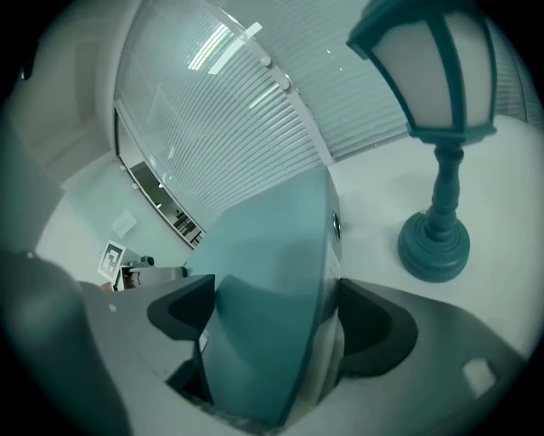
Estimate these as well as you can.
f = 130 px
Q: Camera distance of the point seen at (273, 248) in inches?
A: 3.4 inches.
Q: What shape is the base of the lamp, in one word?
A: Round
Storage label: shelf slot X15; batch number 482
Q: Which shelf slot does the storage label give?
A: Slot X15
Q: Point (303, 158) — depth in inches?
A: 16.8 inches.
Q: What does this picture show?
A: A fisheye view of a gripper's two dark fingers around a teal box-like object on a white surface, with a lantern-style lamp to the right and window blinds behind.
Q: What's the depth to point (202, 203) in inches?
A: 31.7 inches.
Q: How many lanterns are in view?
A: One
